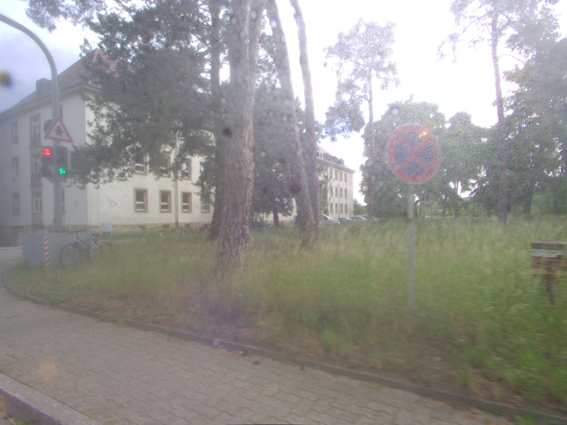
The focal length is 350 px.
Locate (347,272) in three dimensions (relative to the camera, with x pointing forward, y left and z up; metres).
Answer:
(4.52, -0.83, -0.75)

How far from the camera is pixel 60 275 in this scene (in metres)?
7.51

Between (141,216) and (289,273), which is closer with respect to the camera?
(289,273)

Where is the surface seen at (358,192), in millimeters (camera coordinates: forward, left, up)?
(50109, -10583, 2774)

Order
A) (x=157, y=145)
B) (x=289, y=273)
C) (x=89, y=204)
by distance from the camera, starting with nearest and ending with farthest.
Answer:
(x=289, y=273)
(x=157, y=145)
(x=89, y=204)

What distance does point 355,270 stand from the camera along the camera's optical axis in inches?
181

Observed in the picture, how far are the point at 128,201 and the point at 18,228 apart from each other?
47.0 ft

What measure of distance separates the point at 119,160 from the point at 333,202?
2482 inches

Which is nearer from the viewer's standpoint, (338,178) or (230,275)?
(230,275)

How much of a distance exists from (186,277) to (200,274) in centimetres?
56

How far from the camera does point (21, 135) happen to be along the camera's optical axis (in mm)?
33830

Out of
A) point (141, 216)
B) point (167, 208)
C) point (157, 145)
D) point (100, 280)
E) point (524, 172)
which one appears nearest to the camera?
point (100, 280)

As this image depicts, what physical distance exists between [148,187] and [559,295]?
33327 mm

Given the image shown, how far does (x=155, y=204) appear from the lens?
33811mm

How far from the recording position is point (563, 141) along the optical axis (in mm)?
39078

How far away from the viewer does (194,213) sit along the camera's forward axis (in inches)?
1516

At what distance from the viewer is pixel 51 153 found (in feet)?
102

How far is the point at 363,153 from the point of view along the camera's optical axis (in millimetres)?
55323

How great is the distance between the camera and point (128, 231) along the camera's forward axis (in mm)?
31147

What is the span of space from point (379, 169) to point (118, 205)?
3235 centimetres

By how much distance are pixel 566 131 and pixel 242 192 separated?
48.6m

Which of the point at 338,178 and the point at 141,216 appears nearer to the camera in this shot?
the point at 141,216

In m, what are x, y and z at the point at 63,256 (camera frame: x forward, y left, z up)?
(9.26, 6.04, -1.16)
